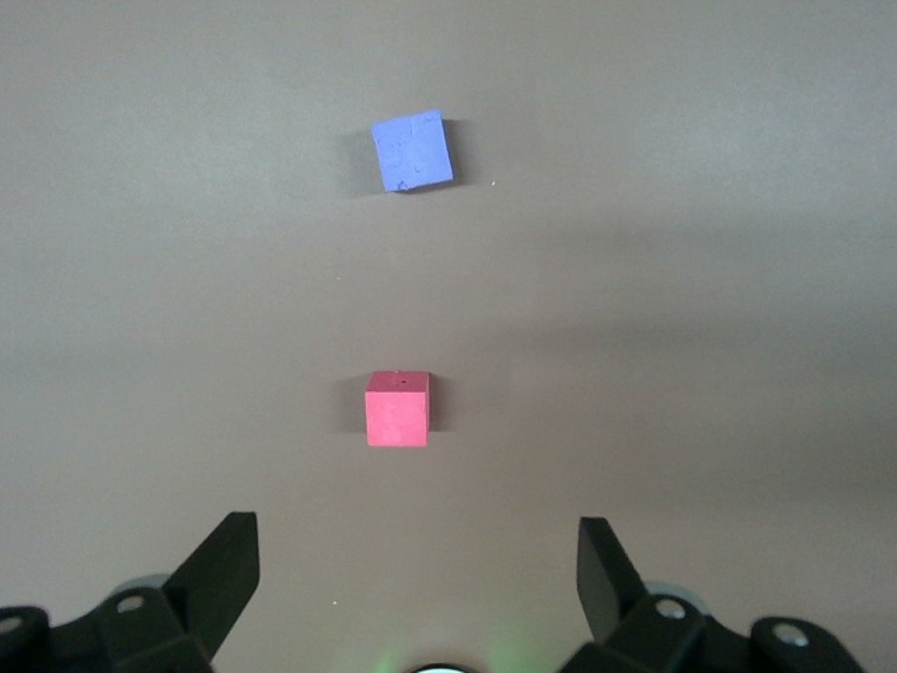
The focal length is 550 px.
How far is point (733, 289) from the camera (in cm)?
56.3
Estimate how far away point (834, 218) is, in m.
0.543
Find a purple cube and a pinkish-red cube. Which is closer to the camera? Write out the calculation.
Purple cube: at (412, 150), depth ~ 47.4 cm
Pinkish-red cube: at (397, 396), depth ~ 53.4 cm
Comparison: 47.4 < 53.4
Answer: purple cube
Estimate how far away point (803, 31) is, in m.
0.498
